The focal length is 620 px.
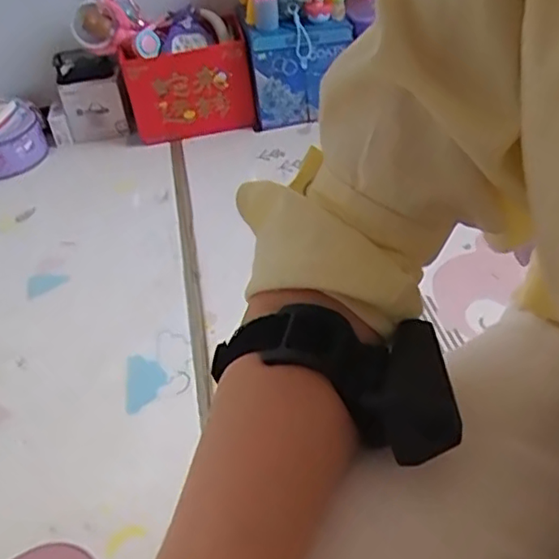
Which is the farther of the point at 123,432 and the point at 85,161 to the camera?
the point at 85,161

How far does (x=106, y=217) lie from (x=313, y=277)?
1034mm

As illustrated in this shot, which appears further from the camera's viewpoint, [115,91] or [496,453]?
[115,91]

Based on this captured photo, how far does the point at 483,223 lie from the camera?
307 mm

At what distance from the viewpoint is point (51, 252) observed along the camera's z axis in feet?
3.880

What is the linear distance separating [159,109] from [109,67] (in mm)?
197

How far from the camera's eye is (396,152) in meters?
0.274

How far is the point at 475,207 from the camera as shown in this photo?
298mm

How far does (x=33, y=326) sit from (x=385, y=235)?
0.880 meters

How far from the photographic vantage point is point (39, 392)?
95.5cm

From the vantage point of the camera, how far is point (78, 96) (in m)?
1.322

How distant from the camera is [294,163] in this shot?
1295mm

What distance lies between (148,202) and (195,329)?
40.7cm

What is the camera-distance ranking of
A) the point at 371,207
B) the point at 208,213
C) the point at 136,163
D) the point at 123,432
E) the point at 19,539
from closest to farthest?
the point at 371,207, the point at 19,539, the point at 123,432, the point at 208,213, the point at 136,163

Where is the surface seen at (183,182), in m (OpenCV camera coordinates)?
(-0.193, -0.194, 1.253)

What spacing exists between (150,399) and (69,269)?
0.383m

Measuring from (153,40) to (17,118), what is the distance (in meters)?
0.328

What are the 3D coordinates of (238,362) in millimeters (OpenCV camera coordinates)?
(-18, 37, 278)

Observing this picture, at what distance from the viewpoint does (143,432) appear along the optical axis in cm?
87.2

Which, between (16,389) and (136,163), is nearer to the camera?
(16,389)

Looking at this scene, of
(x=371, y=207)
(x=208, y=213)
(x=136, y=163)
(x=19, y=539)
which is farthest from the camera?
(x=136, y=163)

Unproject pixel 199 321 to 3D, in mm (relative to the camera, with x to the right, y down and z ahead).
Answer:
(-125, 66, 984)

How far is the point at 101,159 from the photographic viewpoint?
4.398ft
